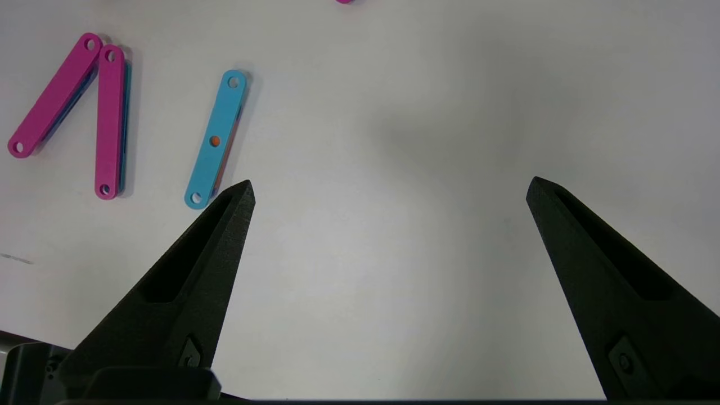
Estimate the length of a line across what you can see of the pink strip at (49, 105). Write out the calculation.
True size: about 13.0 cm
Endpoints: (14, 156), (98, 36)
Size in pixels = sqrt((98 - 14)^2 + (156 - 36)^2) = 146 px
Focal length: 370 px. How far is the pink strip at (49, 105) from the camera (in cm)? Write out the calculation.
Distance from the camera = focal length * true size / size in pixels = 370 * 13.0 / 146 = 32.9 cm
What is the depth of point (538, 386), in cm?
30.8
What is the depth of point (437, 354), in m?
0.313
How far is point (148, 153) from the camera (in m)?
0.319
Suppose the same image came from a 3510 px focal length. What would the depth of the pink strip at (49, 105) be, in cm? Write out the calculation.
Distance from the camera = focal length * true size / size in pixels = 3510 * 13.0 / 146 = 312.5 cm
